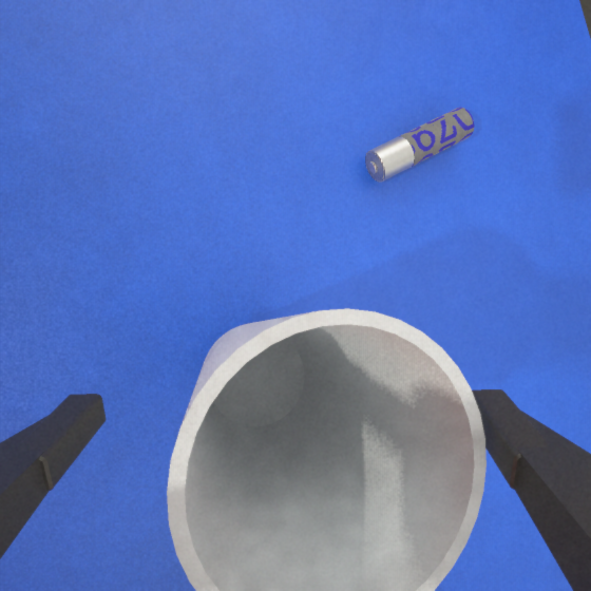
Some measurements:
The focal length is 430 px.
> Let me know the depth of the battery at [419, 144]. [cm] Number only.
18.2
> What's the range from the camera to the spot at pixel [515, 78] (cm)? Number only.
21.1
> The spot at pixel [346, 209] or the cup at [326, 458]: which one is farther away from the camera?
spot at pixel [346, 209]
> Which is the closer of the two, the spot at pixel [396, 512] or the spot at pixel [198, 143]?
spot at pixel [396, 512]
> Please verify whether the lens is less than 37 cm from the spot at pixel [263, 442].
Yes.
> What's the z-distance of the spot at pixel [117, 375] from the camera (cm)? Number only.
16.5
